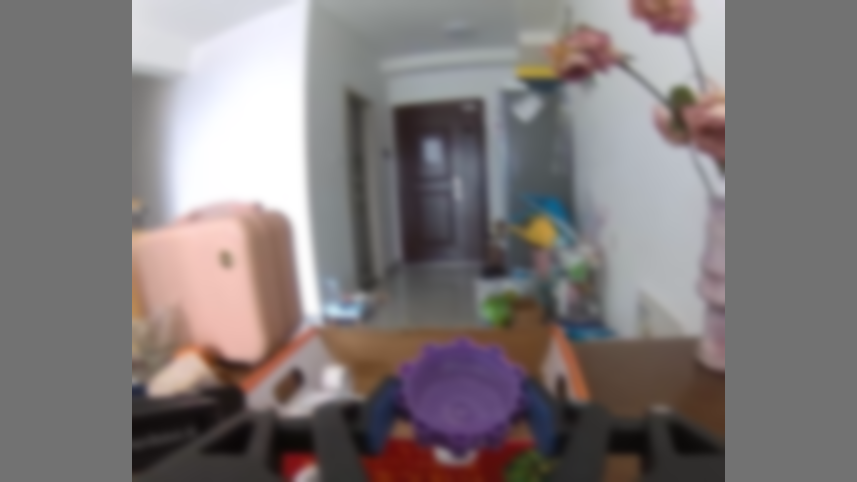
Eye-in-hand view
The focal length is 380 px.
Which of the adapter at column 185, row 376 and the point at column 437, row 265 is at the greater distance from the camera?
point at column 437, row 265
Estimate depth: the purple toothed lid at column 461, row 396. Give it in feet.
0.4
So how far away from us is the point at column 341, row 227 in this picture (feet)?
11.3
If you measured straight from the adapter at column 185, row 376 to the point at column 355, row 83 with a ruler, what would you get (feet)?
13.1
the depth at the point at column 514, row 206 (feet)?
9.7
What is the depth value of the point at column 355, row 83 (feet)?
12.1
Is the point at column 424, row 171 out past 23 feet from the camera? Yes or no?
no
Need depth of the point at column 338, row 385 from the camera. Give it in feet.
1.3
